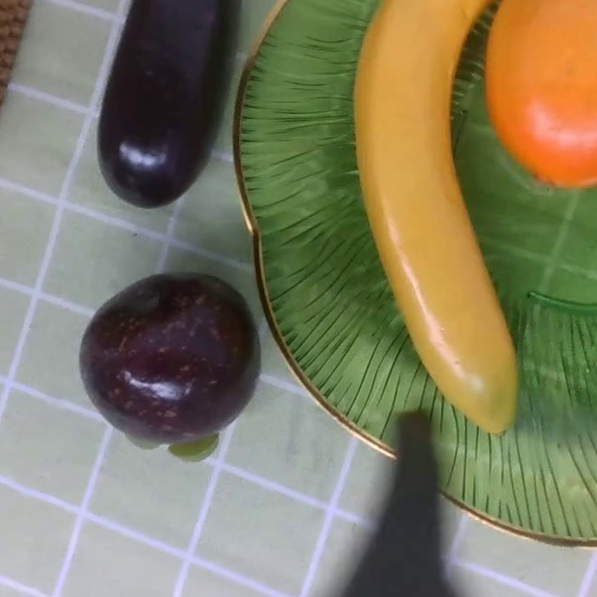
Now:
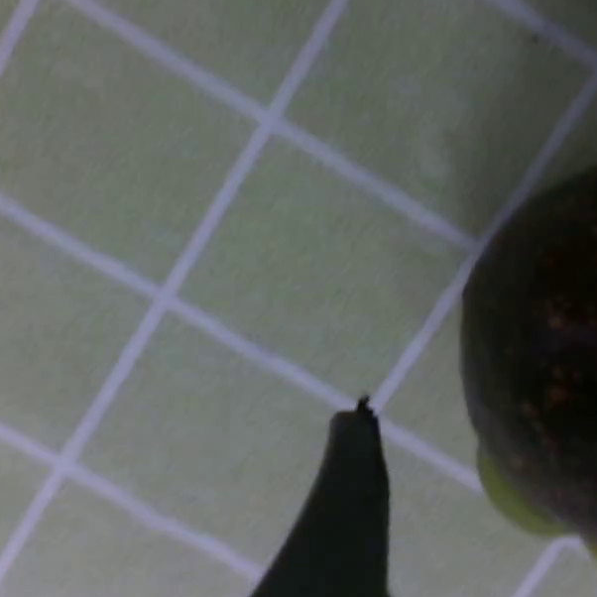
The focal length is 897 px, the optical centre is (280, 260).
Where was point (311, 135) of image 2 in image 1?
[54, 296]
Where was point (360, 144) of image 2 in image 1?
[74, 295]
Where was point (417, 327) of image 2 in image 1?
hidden
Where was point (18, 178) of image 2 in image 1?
out of view
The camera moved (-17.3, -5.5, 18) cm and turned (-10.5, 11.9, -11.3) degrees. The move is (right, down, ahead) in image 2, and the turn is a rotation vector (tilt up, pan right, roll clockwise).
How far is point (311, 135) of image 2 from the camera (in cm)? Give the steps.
Match in image 1: (54, 296)
Lens distortion: small
With the camera's turn undone = (54, 296) rotated by (10.5, -11.9, 11.3) degrees = (-149, 58)
Shift in x = -149 - 311 = -460 px
Pixels from centre = -149 - 280 = -429 px
Depth = (focal length * move right - pixels from centre * move ahead) / shift = (897 * (-17.3) - (-429) * 18) / (-460) = (-15518.1 - (-7722)) / (-460) = -7796.1 / (-460) = 16.9 cm
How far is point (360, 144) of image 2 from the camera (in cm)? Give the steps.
Match in image 1: (74, 295)
Lens distortion: small
With the camera's turn undone = (74, 295) rotated by (10.5, -11.9, 11.3) degrees = (-125, 62)
Shift in x = -125 - 360 = -485 px
Pixels from centre = -125 - 280 = -405 px
Depth = (focal length * move right - pixels from centre * move ahead) / shift = (897 * (-17.3) - (-405) * 18) / (-485) = (-15518.1 - (-7290)) / (-485) = -8228.1 / (-485) = 17.0 cm
